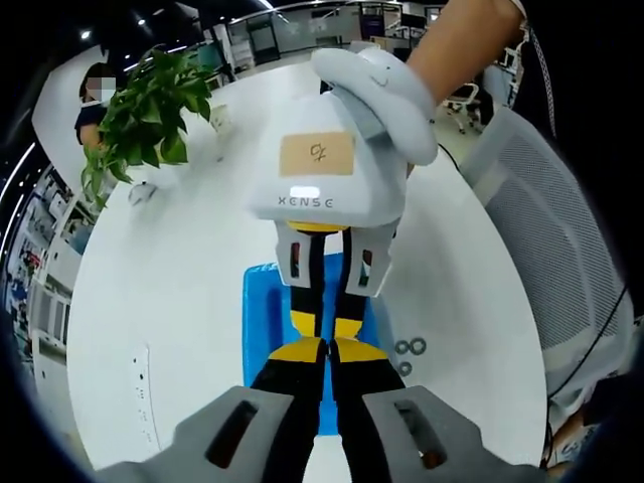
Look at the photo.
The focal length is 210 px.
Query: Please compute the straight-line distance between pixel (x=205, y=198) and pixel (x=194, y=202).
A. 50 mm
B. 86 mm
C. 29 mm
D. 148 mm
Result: C
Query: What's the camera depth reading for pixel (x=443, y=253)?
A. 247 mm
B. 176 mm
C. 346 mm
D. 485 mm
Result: A
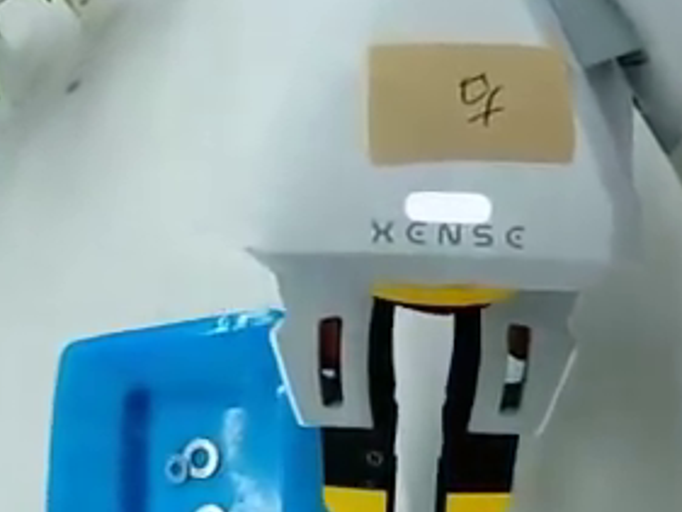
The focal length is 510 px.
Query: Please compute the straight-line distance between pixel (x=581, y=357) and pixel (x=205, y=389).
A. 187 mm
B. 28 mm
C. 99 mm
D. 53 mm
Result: A
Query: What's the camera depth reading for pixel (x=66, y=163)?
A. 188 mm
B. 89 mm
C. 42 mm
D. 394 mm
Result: D
